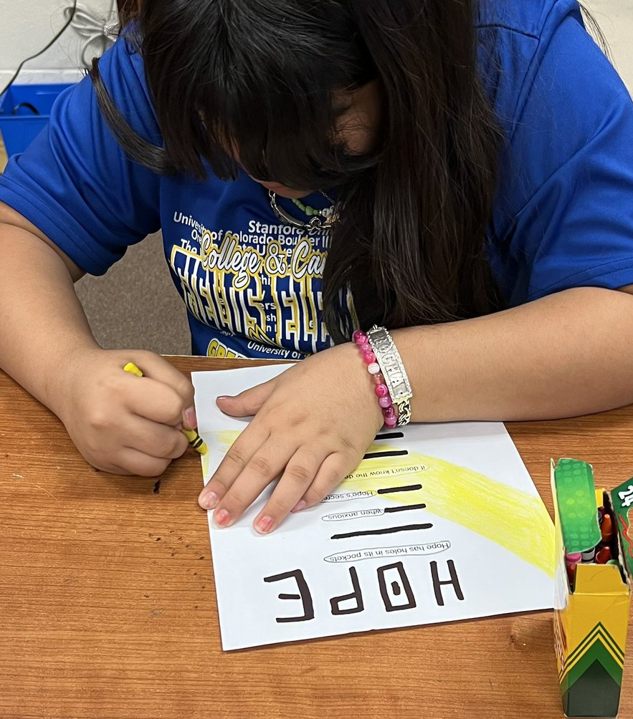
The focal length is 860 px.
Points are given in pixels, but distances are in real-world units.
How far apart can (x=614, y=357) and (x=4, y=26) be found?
2.26 meters

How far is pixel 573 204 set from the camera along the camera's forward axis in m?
0.74

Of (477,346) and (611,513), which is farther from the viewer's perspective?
(477,346)

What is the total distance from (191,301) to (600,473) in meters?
0.46

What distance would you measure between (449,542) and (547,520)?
7cm

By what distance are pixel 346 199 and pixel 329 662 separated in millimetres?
407

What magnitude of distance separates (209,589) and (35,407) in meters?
0.26

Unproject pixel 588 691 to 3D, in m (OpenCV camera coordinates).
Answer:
(0.15, 0.19, 0.48)

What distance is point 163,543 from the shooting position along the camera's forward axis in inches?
23.8

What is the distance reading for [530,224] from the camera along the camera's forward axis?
0.78 metres

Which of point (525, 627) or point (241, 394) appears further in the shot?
point (241, 394)

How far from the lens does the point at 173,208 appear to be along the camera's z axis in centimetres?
88

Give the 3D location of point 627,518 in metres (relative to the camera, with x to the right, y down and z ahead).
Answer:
(0.17, 0.09, 0.46)

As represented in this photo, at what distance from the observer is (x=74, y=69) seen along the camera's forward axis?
248 cm

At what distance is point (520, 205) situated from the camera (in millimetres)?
773

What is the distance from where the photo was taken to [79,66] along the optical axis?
2.46 metres

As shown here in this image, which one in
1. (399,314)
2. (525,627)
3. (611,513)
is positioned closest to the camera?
(611,513)

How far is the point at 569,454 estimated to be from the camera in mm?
677

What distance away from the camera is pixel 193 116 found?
2.05ft

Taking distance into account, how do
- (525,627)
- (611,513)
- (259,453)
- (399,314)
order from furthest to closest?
(399,314)
(259,453)
(525,627)
(611,513)

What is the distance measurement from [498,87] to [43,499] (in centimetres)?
51

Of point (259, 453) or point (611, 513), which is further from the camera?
point (259, 453)

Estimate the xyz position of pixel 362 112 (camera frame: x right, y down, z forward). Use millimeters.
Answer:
(34, -184, 640)
